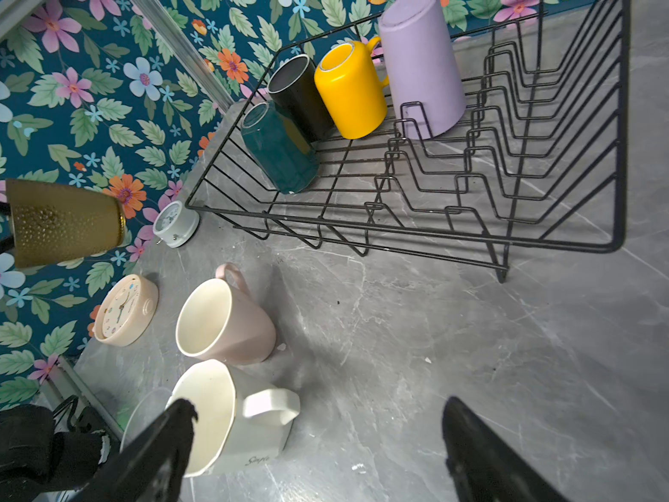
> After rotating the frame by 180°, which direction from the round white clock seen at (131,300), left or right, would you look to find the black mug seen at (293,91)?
Left
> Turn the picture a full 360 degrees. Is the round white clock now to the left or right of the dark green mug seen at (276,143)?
Left
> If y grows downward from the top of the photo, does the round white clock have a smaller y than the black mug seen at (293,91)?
No
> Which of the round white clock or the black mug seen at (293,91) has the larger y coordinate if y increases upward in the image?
The black mug
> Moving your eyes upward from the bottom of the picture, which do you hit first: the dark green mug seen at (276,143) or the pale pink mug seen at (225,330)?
The pale pink mug
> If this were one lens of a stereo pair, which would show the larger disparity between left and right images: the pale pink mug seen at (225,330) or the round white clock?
The pale pink mug
